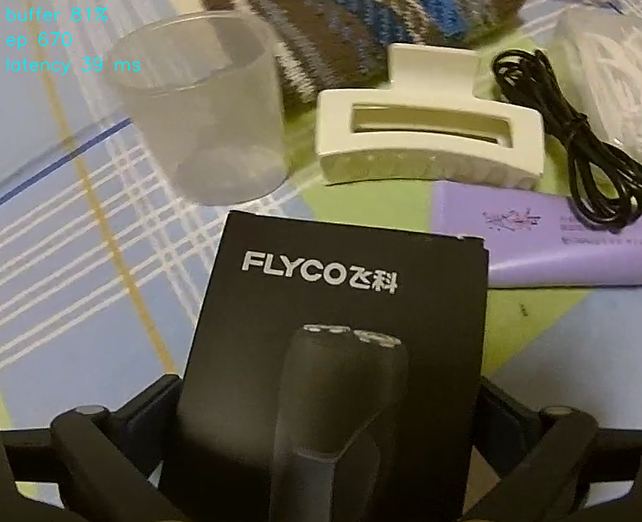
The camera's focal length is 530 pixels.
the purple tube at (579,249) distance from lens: 171 mm.
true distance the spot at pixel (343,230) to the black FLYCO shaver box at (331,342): 32 mm.
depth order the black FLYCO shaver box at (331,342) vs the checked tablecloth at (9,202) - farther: The checked tablecloth.
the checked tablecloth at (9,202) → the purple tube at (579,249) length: 238 mm.
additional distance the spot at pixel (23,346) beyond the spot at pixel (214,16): 29 mm.
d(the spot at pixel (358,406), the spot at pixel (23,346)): 143 mm.
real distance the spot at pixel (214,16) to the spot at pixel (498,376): 156 mm.
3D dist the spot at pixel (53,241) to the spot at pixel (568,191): 217 mm.
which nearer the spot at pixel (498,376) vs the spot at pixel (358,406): The spot at pixel (358,406).
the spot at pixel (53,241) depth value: 202 mm.
